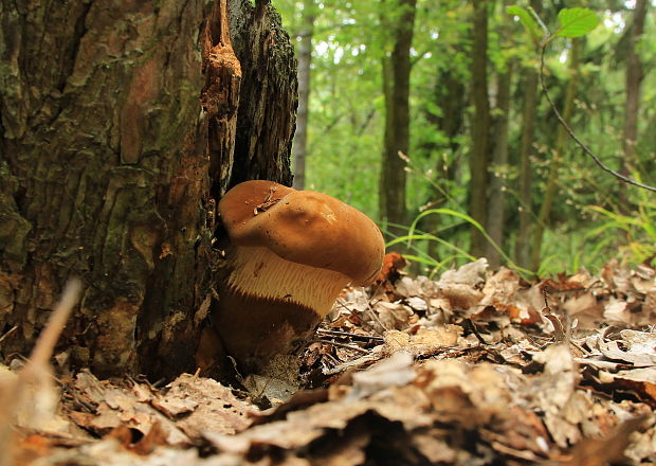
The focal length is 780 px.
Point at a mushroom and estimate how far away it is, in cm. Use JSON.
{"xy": [287, 267], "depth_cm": 59.0}
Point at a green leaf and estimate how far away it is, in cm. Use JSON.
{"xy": [576, 22], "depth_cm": 71.5}
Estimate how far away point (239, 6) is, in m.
0.65
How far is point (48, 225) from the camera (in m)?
0.51
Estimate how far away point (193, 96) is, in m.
0.52
